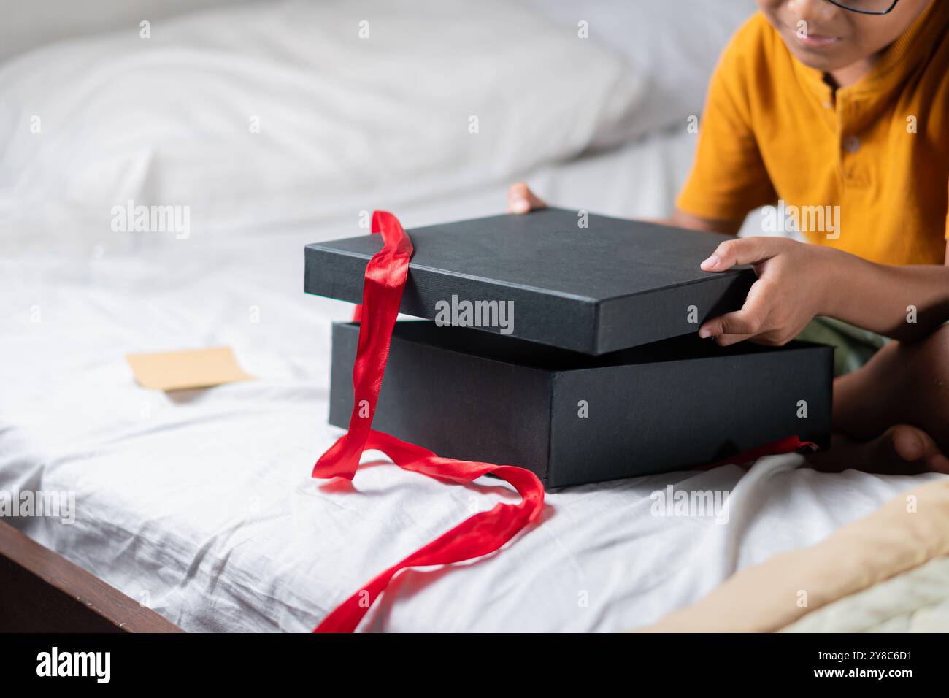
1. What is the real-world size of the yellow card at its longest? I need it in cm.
10.9
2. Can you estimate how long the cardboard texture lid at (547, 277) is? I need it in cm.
31.9
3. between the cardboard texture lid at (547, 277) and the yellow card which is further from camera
yellow card
